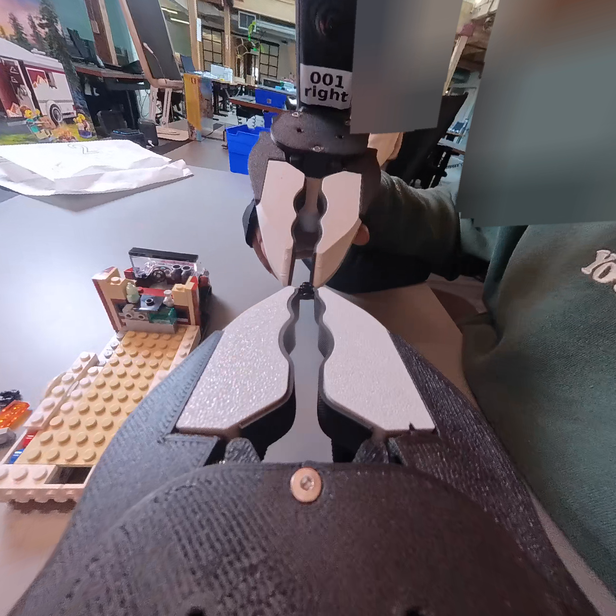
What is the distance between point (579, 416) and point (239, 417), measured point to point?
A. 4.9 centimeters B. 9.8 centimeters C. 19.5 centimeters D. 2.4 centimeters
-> C
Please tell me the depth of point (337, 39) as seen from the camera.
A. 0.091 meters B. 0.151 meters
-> B
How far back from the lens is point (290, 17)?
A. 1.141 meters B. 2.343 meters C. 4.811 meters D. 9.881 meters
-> C
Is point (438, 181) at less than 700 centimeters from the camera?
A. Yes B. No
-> A
